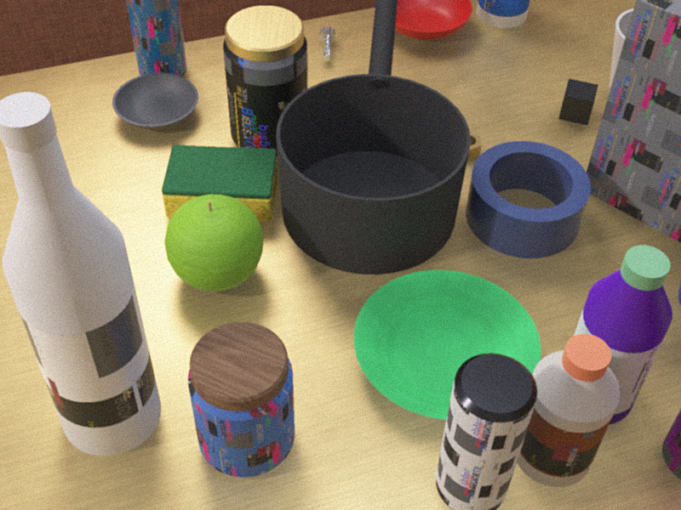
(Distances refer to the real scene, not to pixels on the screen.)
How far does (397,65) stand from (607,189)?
287mm

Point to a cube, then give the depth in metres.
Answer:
[578, 101], 0.954 metres

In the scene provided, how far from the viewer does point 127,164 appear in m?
0.92

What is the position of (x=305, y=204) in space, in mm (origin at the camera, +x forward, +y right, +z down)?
(791, -30, -43)

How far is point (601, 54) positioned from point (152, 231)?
552mm

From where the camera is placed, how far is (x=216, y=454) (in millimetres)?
667

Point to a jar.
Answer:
(242, 399)

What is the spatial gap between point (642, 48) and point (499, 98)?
24.3cm

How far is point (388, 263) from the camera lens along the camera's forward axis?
2.677 feet

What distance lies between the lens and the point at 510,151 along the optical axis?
0.87 meters

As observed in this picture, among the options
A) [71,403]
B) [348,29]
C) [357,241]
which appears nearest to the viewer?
[71,403]

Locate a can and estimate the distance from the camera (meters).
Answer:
(484, 431), 0.584 meters

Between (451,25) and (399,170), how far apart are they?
0.26m

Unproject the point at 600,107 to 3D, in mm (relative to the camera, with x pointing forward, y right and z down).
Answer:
(993, 278, -158)

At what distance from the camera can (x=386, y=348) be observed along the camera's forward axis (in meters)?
0.76

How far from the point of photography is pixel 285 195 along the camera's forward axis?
2.695 feet

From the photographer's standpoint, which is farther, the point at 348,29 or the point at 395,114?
the point at 348,29

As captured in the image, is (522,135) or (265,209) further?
(522,135)

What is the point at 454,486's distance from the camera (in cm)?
64.8

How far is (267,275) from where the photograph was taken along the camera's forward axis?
2.700ft
